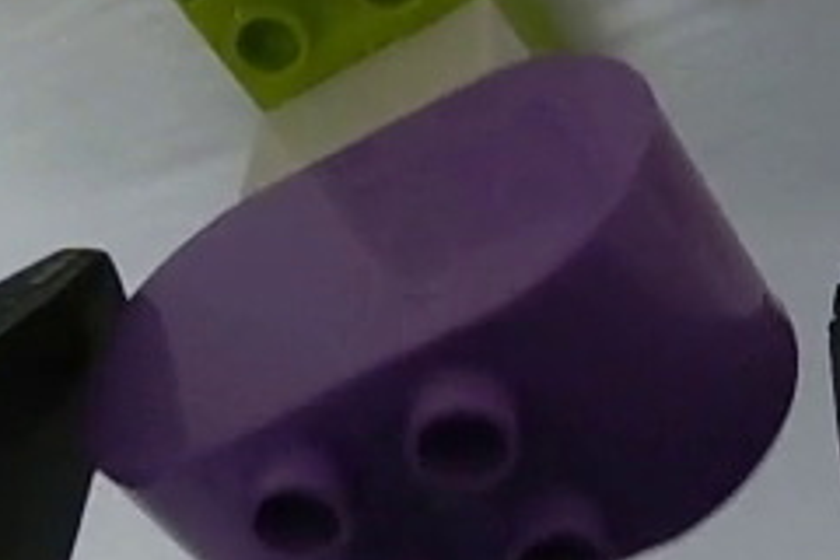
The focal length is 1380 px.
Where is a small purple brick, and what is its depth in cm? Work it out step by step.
Location: (470, 362)
Edge pixels: (180, 538), (719, 213)
Size in the image = sqrt((719 - 180)**2 + (538 - 213)**2) = 629 px
Actual size ~ 5.5 cm
Depth = focal length * actual size / size in the image = 1380 * 5.5 / 629 = 12.1 cm
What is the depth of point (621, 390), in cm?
11.4
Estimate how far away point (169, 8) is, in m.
0.18
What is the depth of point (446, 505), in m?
0.12
